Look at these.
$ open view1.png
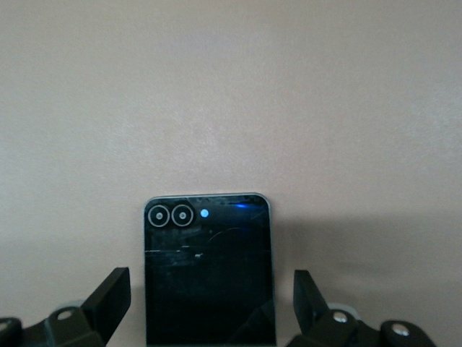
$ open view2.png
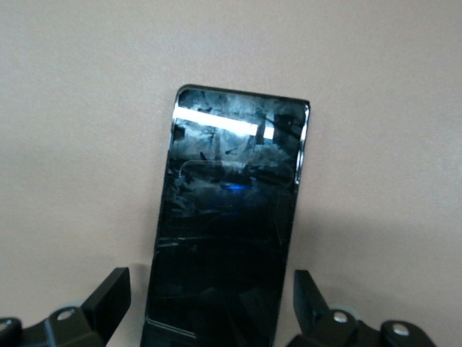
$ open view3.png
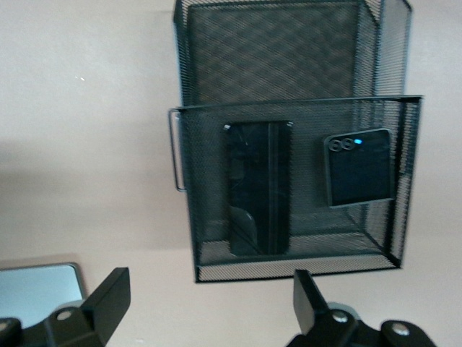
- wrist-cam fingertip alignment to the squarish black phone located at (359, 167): right 151mm, then up 51mm
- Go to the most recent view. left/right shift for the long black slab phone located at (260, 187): right 43mm
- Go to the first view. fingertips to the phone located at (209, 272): 14mm
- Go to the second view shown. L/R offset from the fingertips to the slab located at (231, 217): right 10mm
